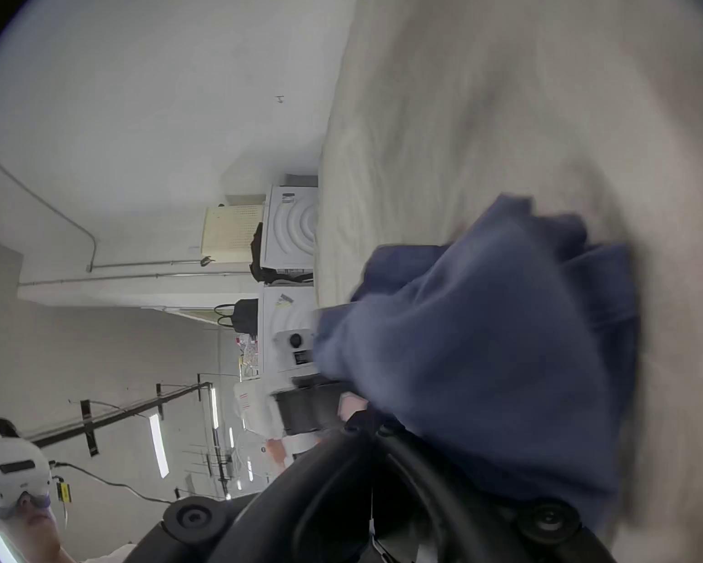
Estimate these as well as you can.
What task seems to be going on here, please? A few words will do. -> Handling or folding fabric
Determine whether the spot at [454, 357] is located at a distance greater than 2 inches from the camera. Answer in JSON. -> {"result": true}
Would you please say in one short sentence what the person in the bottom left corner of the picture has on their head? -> It is a white headset worn over the eyes.
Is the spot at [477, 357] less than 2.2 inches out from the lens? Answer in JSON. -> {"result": false}
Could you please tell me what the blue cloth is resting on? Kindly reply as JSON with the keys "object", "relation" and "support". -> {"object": "blue cloth", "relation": "on", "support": "pale fabric-covered surface"}
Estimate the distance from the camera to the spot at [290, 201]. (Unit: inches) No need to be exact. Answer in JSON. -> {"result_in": 57}
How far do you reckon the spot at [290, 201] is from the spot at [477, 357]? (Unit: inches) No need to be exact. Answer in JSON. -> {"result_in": 59}
